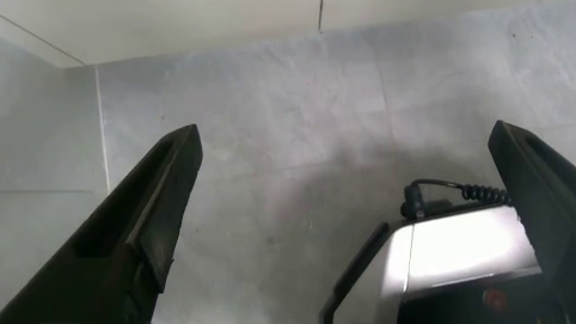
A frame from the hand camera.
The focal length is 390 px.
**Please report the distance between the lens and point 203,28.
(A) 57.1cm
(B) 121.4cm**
A

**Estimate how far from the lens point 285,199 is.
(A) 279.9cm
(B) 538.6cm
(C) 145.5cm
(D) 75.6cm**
D

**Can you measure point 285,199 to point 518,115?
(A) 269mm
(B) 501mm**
B

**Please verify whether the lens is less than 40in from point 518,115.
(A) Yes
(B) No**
A

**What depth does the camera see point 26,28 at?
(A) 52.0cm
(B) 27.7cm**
A

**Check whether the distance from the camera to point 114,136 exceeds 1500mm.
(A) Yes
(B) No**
B

